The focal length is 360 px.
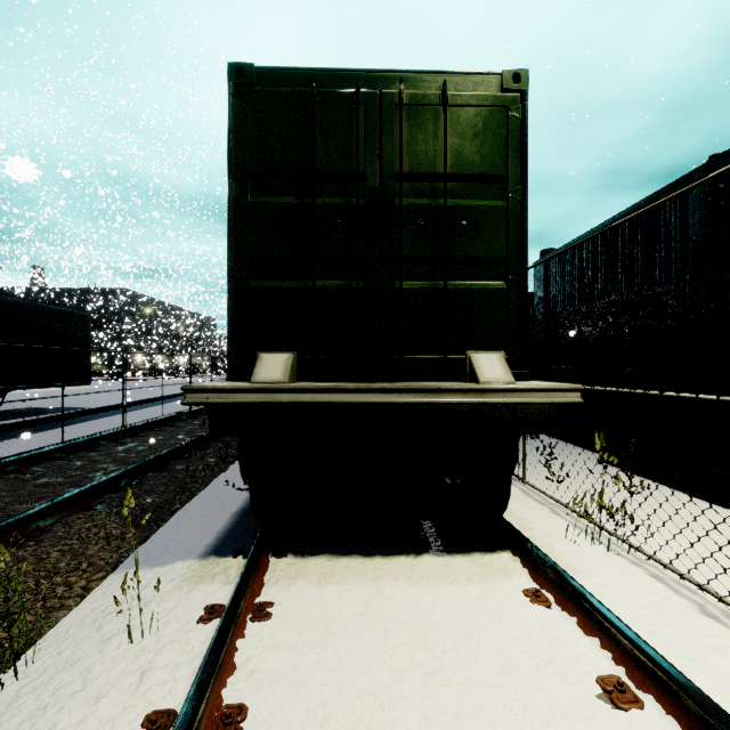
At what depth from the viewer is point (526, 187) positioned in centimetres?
311

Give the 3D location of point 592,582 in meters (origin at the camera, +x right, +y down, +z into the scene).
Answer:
(1.63, 1.55, 2.61)

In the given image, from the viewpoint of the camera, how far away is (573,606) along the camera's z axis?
2.26 meters

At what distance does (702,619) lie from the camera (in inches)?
91.0

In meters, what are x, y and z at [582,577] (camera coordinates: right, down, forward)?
(1.59, 1.55, 2.67)

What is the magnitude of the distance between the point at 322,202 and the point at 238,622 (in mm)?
3066

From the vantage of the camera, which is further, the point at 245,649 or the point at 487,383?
the point at 487,383

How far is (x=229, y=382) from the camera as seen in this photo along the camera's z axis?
299cm

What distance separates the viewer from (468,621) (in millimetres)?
2221

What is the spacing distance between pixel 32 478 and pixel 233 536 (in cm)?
407

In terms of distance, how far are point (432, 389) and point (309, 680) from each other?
1.78m

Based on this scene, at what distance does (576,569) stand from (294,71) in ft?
15.2

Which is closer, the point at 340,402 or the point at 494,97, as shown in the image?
the point at 340,402

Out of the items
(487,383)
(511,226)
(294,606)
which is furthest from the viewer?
(511,226)

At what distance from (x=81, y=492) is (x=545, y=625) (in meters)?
4.63

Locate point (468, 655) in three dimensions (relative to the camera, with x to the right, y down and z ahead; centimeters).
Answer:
(56, 157, 198)

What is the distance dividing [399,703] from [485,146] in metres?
3.85

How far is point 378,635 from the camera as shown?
210 cm

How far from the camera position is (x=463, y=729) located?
156 centimetres

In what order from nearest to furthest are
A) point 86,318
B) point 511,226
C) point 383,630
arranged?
point 383,630 < point 511,226 < point 86,318

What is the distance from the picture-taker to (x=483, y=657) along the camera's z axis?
194cm

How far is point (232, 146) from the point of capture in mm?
3033

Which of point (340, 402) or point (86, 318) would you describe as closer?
point (340, 402)
